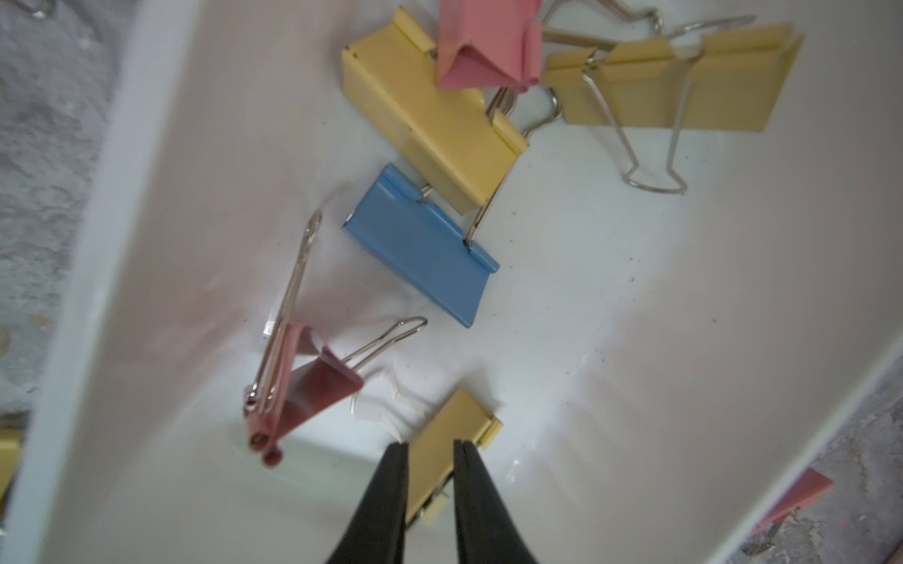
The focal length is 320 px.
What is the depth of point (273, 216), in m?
0.105
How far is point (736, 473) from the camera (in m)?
0.094
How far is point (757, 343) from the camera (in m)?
0.102
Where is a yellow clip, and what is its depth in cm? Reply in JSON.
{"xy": [450, 430], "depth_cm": 13.1}
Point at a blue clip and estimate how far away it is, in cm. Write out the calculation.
Pixel: (420, 244)
Edge pixels: (365, 194), (482, 293)
Apparent size = √((482 − 365)² + (293 − 194)²) = 153 px
Real size ≈ 5.0 cm
Depth = focal length × real size / apparent size = 320 × 5.0 / 153 = 10.5 cm
